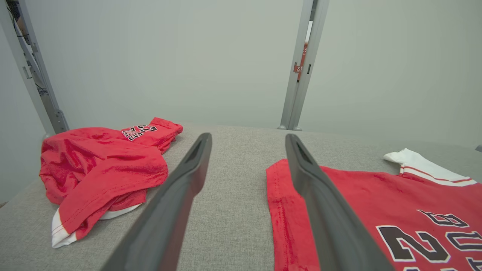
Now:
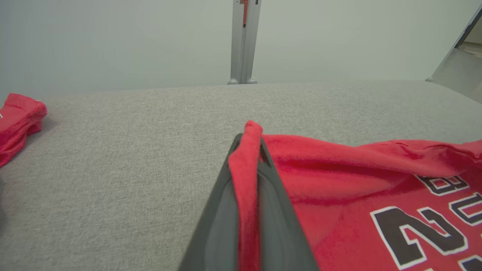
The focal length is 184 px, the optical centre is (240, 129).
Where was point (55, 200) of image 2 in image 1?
hidden
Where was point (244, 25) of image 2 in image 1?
[297, 83]
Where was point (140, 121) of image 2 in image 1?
[229, 144]
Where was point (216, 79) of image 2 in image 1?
[268, 124]
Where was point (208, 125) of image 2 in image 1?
[270, 153]
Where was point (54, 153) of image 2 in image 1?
[186, 153]
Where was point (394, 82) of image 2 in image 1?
[425, 144]
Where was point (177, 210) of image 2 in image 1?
[255, 192]
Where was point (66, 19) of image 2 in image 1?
[178, 74]
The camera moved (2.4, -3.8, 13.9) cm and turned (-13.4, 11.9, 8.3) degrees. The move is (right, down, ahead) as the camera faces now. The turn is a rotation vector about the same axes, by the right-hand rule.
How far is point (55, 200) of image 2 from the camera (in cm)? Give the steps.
Same point in image 1: hidden, so can't triangulate
Depth by eye ≈ 14.4 cm
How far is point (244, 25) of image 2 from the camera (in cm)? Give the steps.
Same point in image 1: (297, 83)
Lens distortion: small
Without the rotation = (297, 83) rotated by (13.4, -11.9, -8.3) degrees = (250, 31)
Disparity in x = 250 - 244 = 6 px, too small to triangulate
Depth by eye ≈ 54.9 cm
